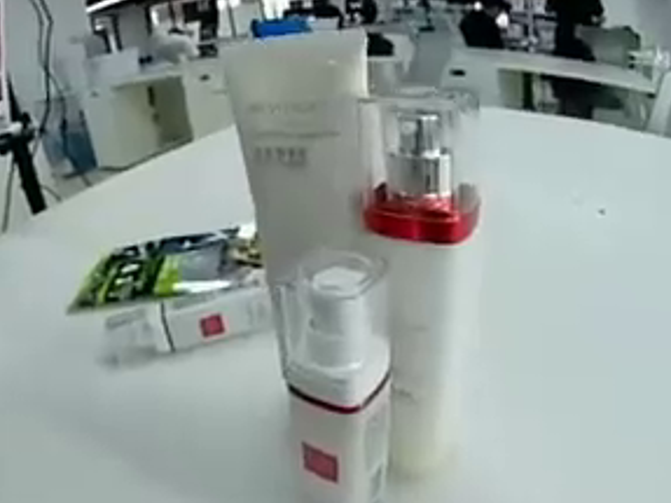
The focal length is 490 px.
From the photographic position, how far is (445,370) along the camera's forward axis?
0.188 m

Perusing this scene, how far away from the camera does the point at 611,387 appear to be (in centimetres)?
25.8

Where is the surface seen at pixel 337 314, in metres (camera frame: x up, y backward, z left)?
(-0.018, -0.141, -0.001)

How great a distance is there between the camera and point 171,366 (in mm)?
302

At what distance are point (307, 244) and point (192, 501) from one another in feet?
0.434

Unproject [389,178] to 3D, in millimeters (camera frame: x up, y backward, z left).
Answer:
(25, -172, -19)

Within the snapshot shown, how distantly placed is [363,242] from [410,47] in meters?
2.686

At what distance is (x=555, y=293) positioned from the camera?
0.354m

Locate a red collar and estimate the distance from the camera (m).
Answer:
(422, 218), 0.163 m

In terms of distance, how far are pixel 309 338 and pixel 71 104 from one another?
4308 mm

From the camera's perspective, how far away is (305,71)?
0.175m

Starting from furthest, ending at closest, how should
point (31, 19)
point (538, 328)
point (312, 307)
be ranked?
point (31, 19)
point (538, 328)
point (312, 307)

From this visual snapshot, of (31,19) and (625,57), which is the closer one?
(625,57)

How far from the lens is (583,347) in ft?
0.967

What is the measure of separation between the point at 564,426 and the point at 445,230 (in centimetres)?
15.0

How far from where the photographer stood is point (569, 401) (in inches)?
9.93

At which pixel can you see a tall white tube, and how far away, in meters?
(295, 139), 0.185 meters

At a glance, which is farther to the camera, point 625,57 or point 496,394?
point 625,57

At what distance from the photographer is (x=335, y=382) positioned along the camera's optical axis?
0.145m

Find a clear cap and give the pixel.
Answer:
[337, 384]
